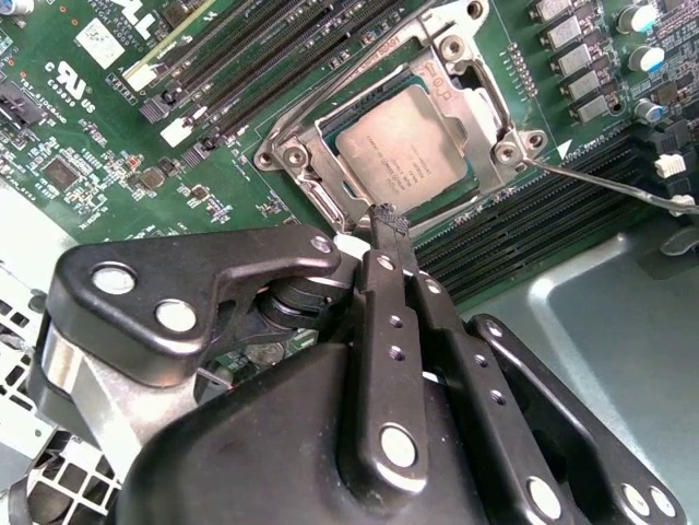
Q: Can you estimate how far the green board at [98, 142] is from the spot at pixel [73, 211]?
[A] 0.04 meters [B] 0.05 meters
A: A
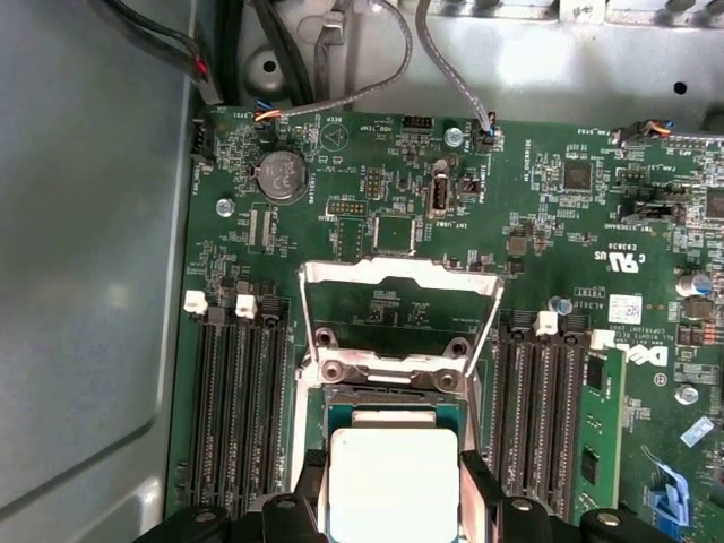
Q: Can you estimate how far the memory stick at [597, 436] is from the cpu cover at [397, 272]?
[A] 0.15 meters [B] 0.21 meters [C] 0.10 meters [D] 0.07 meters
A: C
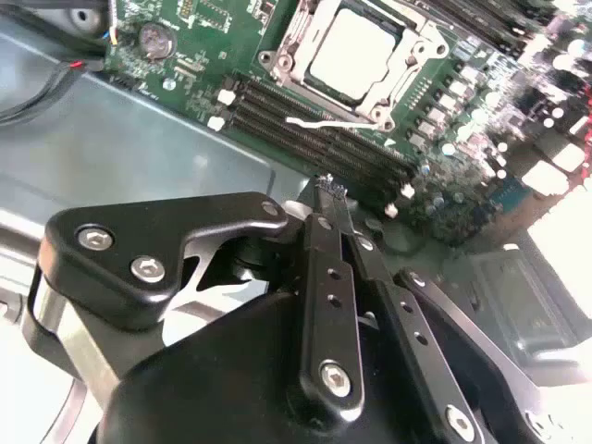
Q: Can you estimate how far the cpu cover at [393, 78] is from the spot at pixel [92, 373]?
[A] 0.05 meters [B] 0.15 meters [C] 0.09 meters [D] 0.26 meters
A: B
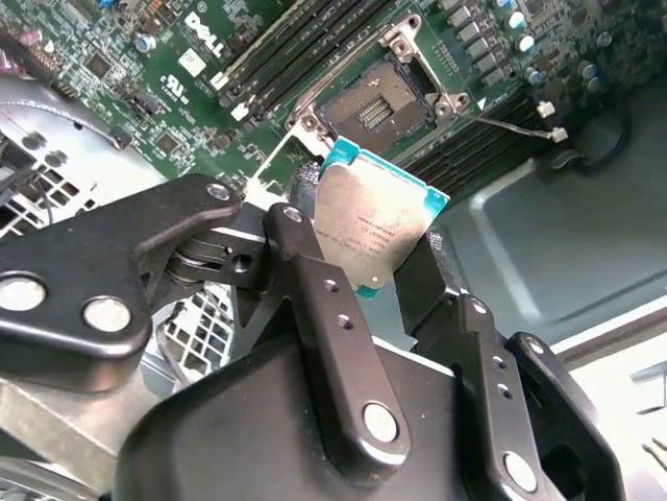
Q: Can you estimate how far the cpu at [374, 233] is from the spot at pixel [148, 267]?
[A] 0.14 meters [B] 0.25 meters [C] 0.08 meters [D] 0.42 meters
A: C
